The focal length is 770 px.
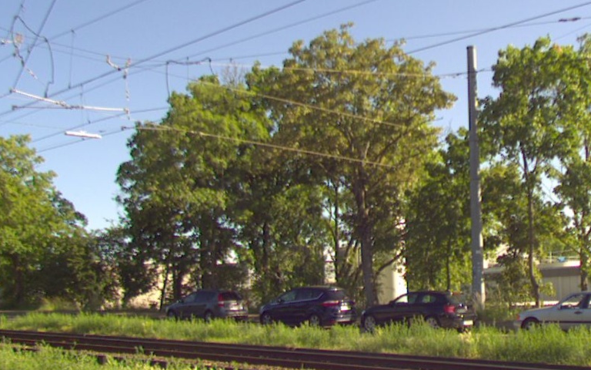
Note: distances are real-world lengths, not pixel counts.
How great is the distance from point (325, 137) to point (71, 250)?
85.9 ft

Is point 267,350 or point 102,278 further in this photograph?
point 102,278

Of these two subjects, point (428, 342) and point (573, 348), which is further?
point (428, 342)

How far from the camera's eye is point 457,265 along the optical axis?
41.0 metres

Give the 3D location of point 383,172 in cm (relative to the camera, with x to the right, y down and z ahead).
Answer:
(407, -54, 3520)

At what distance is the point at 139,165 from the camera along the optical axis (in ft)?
134

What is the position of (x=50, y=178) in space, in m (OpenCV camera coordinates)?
(-18.85, -0.30, 62.64)

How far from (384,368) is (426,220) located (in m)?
24.2

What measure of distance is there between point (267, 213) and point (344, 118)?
501 inches

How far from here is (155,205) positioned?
4312 centimetres

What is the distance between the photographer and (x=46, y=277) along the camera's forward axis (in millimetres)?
63661

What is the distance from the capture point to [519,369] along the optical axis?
12.4 m

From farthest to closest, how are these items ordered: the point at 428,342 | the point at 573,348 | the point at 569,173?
the point at 569,173 > the point at 428,342 > the point at 573,348

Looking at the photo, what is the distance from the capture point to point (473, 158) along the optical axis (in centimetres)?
3127

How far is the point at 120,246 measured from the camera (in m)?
59.0

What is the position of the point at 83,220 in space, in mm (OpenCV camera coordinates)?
(-16926, 2945, 64341)

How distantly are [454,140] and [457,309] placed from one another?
14348 mm

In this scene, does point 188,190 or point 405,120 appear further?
point 188,190

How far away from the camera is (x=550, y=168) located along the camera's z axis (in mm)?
29558

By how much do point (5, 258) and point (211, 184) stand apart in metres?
20.8

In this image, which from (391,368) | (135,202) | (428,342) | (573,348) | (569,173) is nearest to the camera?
(573,348)

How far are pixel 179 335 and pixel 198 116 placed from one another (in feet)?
69.6

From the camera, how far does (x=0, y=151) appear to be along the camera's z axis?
60959 mm
